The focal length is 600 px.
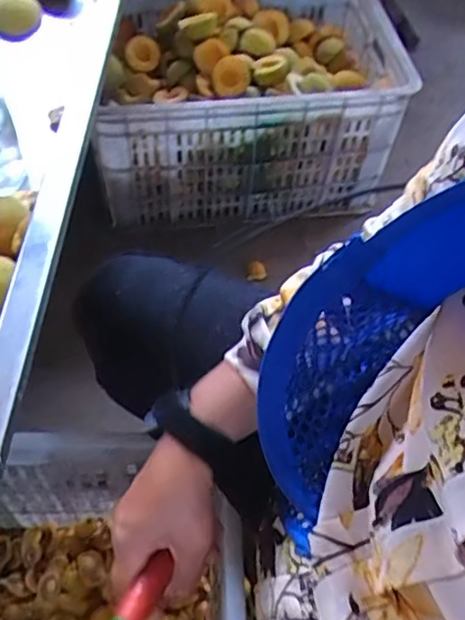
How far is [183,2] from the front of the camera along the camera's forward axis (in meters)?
1.06

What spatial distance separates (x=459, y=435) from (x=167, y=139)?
0.78 metres

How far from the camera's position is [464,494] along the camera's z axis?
23.2cm

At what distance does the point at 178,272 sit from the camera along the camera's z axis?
23.06 inches

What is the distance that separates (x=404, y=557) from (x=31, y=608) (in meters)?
0.59

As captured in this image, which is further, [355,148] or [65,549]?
[355,148]

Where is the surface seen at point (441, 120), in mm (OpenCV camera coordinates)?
(487, -443, 1408)

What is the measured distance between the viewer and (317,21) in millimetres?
1143

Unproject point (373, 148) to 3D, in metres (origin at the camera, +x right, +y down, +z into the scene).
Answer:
(0.240, -0.275, 1.024)

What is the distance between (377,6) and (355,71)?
138 millimetres

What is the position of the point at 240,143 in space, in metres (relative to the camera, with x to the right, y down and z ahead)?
(0.013, -0.268, 0.970)

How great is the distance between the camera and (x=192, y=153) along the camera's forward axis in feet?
3.18

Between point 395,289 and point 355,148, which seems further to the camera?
point 355,148

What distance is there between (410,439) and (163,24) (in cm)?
92.7

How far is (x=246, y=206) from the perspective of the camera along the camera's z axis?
1109 millimetres

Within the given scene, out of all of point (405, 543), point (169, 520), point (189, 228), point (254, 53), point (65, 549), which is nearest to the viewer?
point (405, 543)

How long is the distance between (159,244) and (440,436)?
95.3cm

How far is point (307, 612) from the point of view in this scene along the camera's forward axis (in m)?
0.35

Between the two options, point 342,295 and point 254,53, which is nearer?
point 342,295

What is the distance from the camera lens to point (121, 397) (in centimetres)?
59.1

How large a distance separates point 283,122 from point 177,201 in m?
0.24

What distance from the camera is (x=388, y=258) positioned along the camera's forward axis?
256 millimetres

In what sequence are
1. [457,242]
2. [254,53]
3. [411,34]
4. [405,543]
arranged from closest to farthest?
[457,242] < [405,543] < [254,53] < [411,34]
